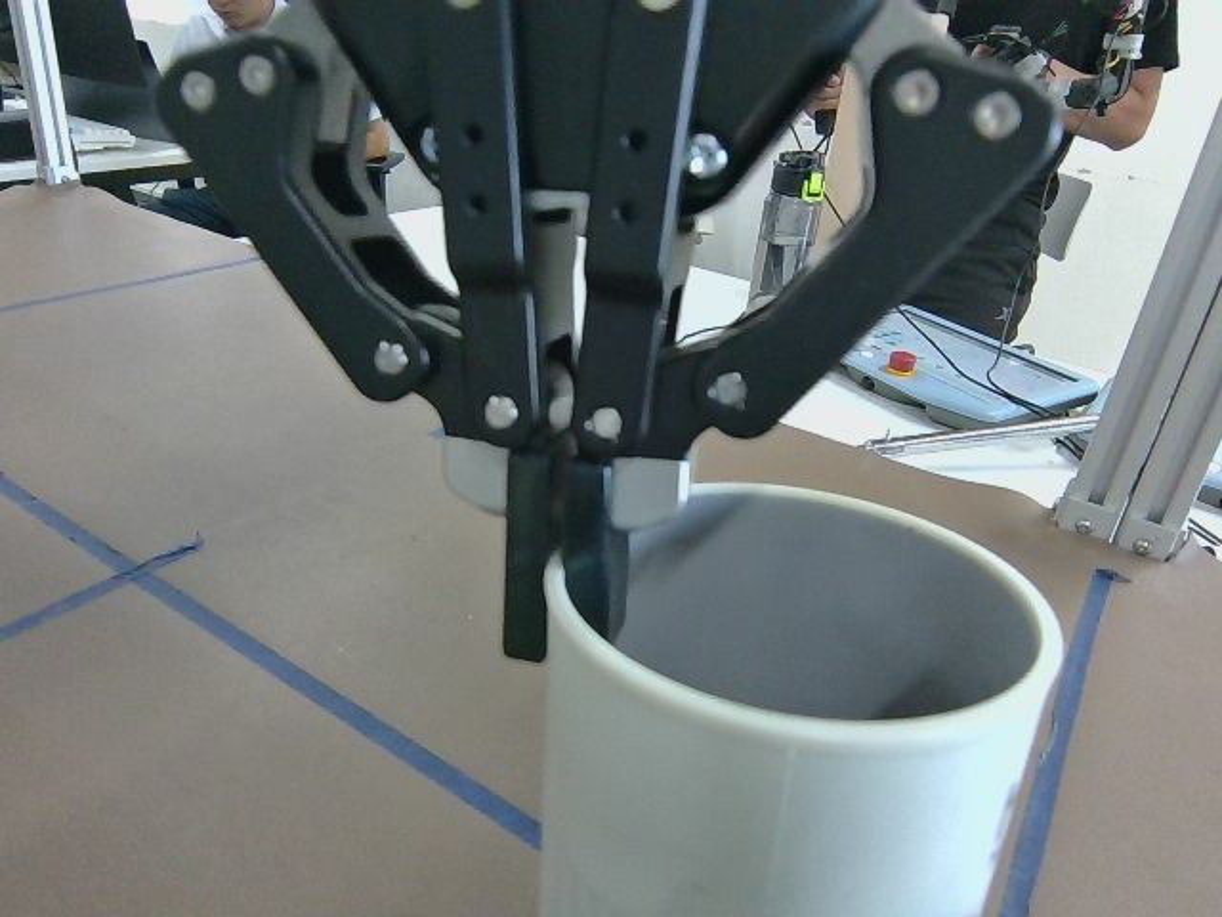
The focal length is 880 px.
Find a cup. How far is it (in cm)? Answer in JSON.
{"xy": [799, 734], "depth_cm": 10.3}
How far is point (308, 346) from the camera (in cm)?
71.3
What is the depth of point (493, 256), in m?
0.12
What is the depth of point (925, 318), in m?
1.17
